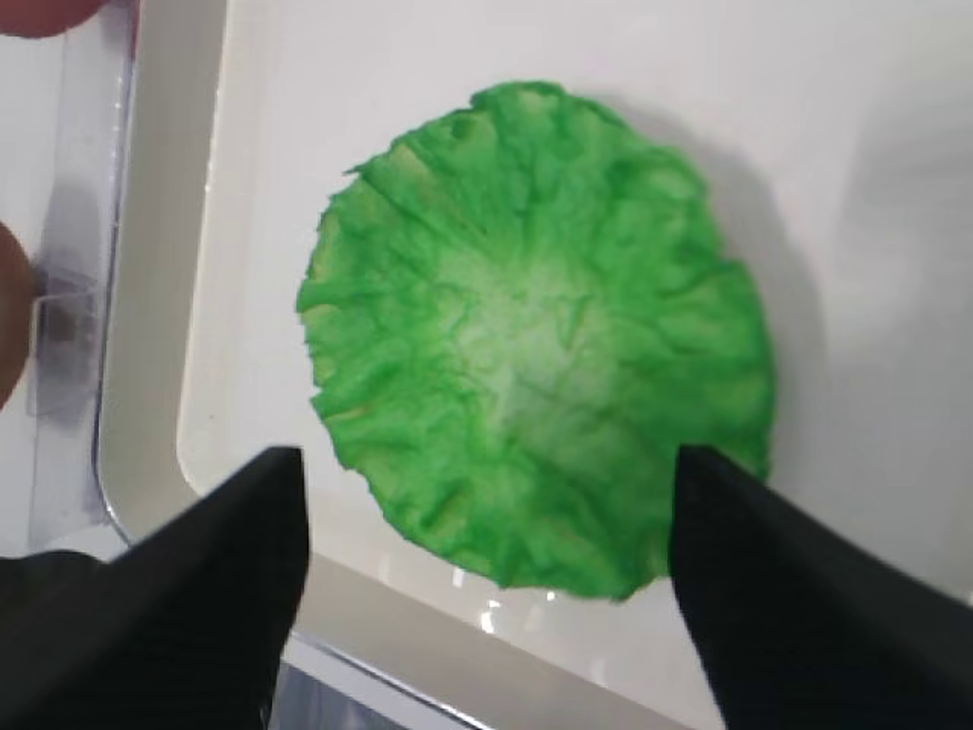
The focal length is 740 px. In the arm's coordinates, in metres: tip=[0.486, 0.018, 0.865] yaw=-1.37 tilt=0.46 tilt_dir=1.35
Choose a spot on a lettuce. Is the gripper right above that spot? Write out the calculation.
Lettuce: pixel (532, 320)
Going straight down, the gripper lands at: (580, 413)
Offset right in the image ≈ -0.013 m
Offset up in the image ≈ 0.020 m
Image right, in the arm's axes = (cos(yaw), sin(yaw)) = (cos(-1.37), sin(-1.37)) = (0.199, -0.980)
Image up, in the arm's axes = (-sin(yaw), cos(yaw)) = (0.980, 0.199)
Move = offset right × image right + offset up × image up = -0.013 × (0.199, -0.980) + 0.020 × (0.980, 0.199) = (0.017, 0.017) m
Target = tip + move = (0.486, 0.018) + (0.017, 0.017) = (0.503, 0.035) m
Distance to move = √(0.017² + 0.017²) = 0.024 m
Lined up (within 0.02 m)? 0.024 ≥ 0.02, so no
